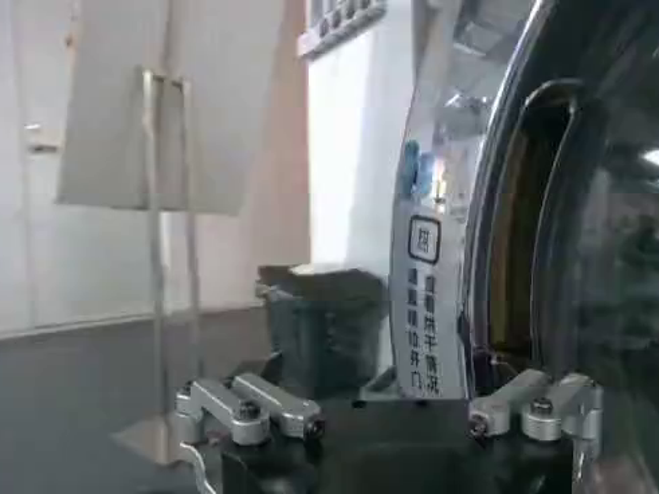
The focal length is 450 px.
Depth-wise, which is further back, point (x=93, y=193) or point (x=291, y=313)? point (x=291, y=313)
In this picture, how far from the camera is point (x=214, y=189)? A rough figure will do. 141 centimeters
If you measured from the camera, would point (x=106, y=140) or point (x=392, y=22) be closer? point (x=106, y=140)
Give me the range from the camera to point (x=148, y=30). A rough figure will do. 116 centimeters
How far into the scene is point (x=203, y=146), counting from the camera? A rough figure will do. 135 centimeters
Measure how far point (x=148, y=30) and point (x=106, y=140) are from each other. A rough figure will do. 30 centimeters
